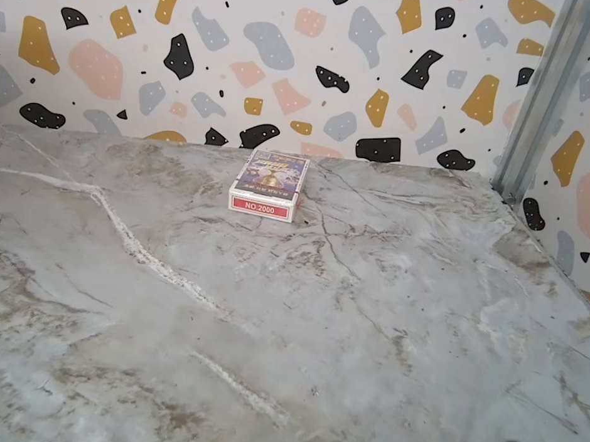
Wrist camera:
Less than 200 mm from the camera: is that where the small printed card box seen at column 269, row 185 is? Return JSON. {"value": false}
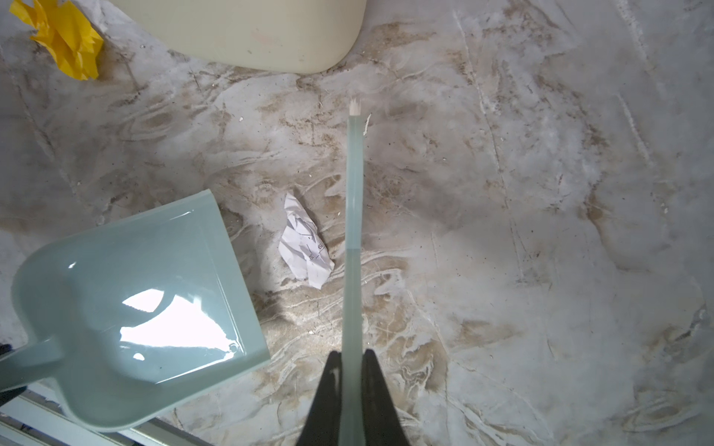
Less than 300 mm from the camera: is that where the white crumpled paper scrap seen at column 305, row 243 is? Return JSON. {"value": true}
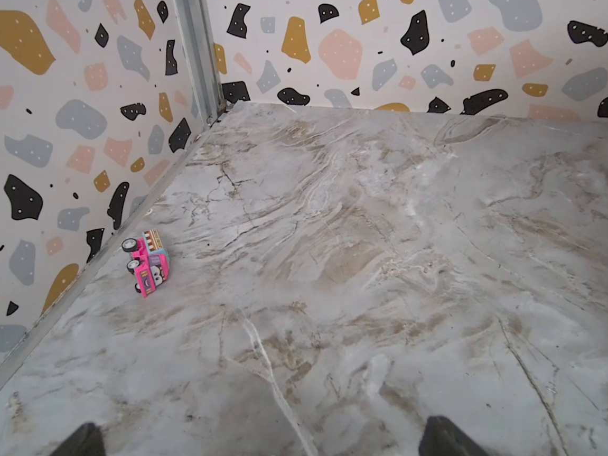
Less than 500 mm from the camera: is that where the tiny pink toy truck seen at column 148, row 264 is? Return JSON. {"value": true}
